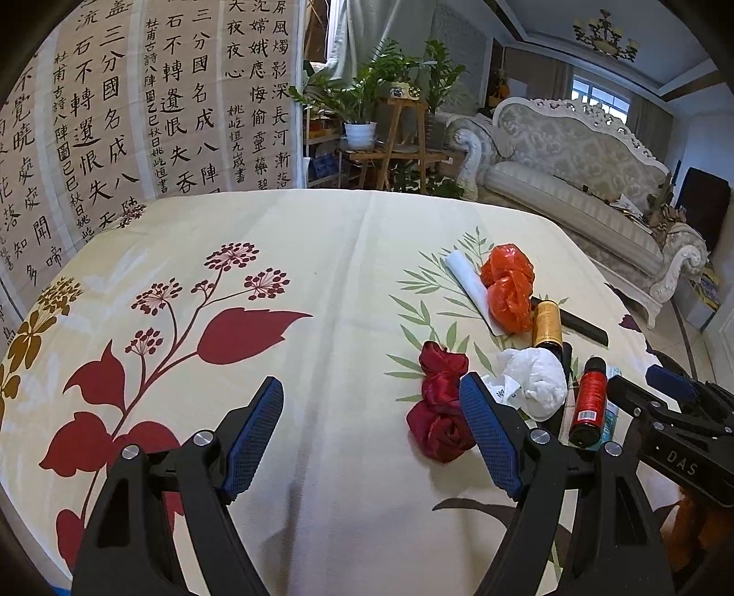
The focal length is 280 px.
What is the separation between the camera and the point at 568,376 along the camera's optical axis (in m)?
0.163

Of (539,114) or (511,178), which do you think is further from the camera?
(539,114)

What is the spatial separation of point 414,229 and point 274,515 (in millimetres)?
304

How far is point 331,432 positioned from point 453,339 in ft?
0.352

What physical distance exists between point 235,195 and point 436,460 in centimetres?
43.7

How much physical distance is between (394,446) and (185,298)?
204 millimetres

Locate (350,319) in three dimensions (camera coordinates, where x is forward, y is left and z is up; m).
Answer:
(0.203, 0.015, -0.008)

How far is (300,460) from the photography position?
12.6cm

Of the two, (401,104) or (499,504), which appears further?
(401,104)

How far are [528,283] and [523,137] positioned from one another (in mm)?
2215

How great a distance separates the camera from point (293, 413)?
146 millimetres

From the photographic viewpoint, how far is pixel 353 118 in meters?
1.143

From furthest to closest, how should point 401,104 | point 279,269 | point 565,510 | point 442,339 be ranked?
1. point 401,104
2. point 279,269
3. point 442,339
4. point 565,510

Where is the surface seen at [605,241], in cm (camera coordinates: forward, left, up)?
(114.5, -132.2, 37.8)

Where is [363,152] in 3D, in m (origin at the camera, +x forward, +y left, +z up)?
(1.170, 0.037, 0.727)

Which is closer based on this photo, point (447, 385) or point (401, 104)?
point (447, 385)

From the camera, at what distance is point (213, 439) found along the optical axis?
0.224ft

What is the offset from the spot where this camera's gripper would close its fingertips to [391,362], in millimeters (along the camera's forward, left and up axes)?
(47, -13, 0)

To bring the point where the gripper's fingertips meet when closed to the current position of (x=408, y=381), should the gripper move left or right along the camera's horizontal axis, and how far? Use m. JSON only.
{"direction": "right", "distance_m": 0.024}

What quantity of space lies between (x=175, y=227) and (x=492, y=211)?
46.1 centimetres

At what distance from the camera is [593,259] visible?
4.146 ft

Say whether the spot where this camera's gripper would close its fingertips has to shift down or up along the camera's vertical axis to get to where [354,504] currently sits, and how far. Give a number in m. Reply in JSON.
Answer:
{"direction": "down", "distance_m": 0.060}

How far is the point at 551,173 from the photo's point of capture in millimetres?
1604

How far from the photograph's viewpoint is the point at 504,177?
4.598 ft

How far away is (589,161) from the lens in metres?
1.384

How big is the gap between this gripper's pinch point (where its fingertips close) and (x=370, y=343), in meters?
0.059

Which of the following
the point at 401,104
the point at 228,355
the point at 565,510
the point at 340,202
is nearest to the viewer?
the point at 565,510
